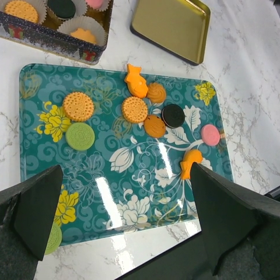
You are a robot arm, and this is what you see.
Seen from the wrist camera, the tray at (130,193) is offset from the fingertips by 7 millimeters right.
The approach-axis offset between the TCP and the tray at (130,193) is 89 millimeters.
